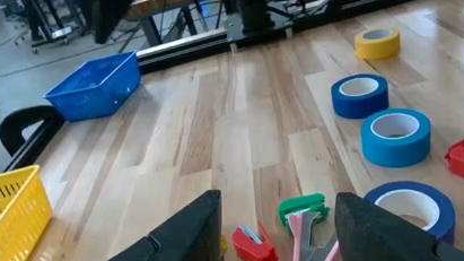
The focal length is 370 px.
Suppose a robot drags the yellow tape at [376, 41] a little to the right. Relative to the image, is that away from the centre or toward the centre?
away from the centre
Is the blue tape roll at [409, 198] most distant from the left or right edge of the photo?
left
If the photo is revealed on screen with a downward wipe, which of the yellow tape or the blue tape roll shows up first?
the yellow tape
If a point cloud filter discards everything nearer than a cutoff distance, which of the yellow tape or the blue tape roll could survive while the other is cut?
the yellow tape
